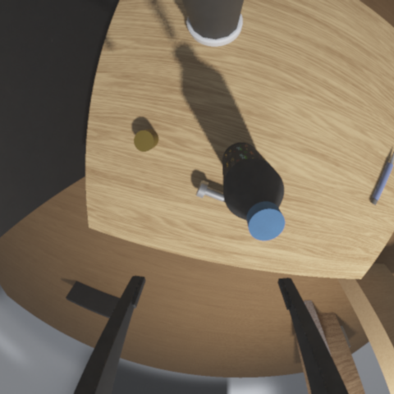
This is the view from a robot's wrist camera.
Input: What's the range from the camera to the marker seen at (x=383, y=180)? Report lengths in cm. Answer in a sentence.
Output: The distance between the lens and the marker seen at (x=383, y=180) is 29.0cm.
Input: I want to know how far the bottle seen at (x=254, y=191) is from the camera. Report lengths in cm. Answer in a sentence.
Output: In camera coordinates, the bottle seen at (x=254, y=191) has a depth of 16.8cm.
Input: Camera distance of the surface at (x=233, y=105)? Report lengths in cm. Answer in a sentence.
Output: The estimated depth of the surface at (x=233, y=105) from the camera is 29.6cm.
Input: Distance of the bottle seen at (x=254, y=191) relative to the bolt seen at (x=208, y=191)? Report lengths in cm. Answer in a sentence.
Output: The bottle seen at (x=254, y=191) lies at a distance from the bolt seen at (x=208, y=191) of about 17.5cm.
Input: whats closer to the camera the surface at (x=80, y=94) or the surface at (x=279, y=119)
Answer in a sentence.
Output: Looking at the surface at (x=80, y=94) and the surface at (x=279, y=119), what sits nearer the lens is the surface at (x=279, y=119).
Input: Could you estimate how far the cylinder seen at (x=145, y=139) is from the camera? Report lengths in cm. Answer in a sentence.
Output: The distance from the camera to the cylinder seen at (x=145, y=139) is 30.8cm.
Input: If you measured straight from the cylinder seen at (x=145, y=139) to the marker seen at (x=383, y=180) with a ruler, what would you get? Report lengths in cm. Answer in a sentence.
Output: Measured in 3D, the distance from the cylinder seen at (x=145, y=139) to the marker seen at (x=383, y=180) is 49.8cm.
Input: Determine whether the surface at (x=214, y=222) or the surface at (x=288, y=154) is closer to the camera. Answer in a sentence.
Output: Out of the surface at (x=214, y=222) and the surface at (x=288, y=154), closest to the camera is the surface at (x=288, y=154).
